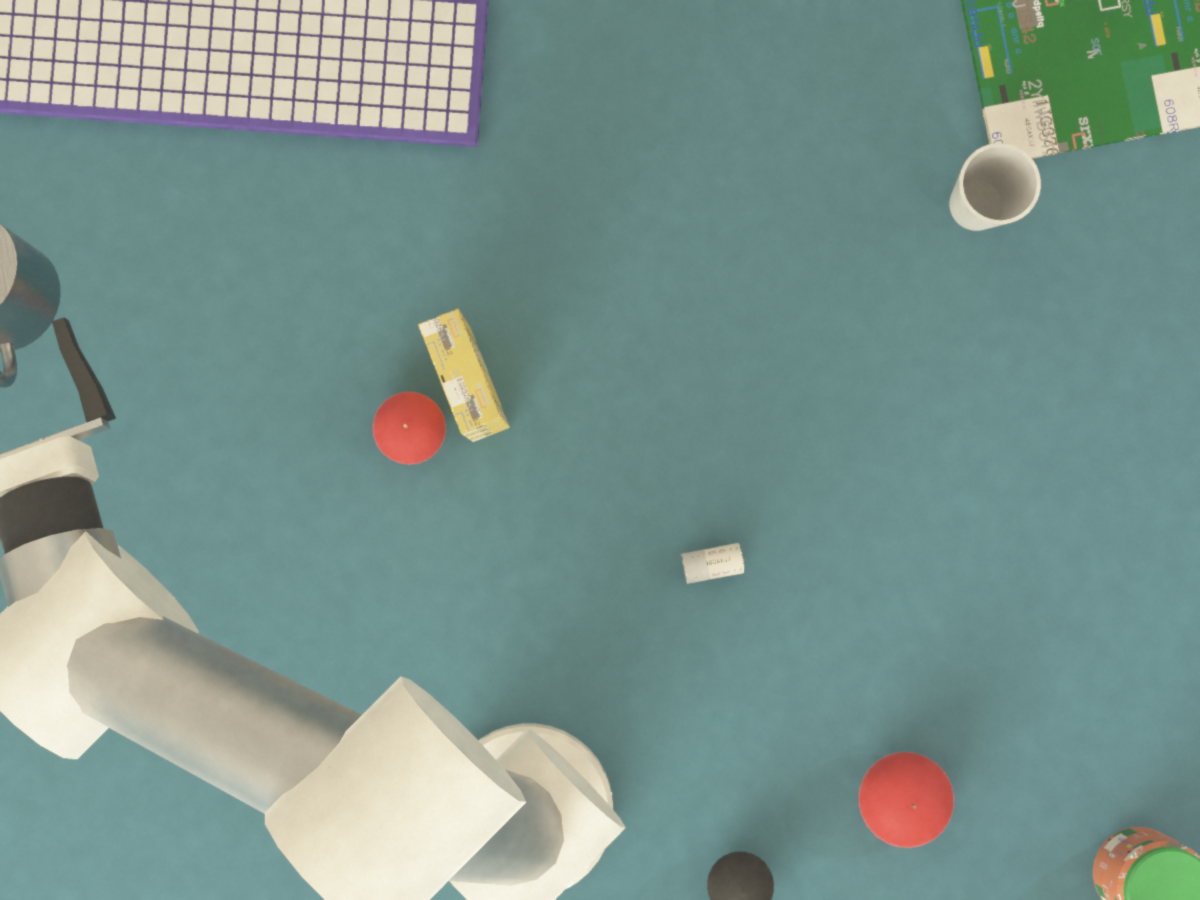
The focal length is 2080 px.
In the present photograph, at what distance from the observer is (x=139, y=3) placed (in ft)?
5.886

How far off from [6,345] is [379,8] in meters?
0.472

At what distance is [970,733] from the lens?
178.8 cm

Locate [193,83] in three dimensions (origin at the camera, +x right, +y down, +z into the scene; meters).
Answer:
(-0.350, -0.315, 1.791)

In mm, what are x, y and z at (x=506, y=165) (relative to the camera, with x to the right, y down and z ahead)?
(-81, -247, 1806)

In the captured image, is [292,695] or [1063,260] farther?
[1063,260]

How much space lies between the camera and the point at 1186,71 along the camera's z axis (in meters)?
1.800

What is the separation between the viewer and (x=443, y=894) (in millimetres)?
1782

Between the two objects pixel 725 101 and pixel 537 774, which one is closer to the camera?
pixel 537 774

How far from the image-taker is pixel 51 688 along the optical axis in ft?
4.603

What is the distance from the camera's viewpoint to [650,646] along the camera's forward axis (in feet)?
5.874

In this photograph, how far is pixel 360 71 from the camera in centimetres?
179.2

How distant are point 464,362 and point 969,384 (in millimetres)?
456

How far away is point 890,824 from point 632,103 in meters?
0.652

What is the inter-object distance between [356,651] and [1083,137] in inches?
30.24

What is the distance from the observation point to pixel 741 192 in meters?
1.806

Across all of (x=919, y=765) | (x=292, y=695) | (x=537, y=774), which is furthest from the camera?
(x=919, y=765)
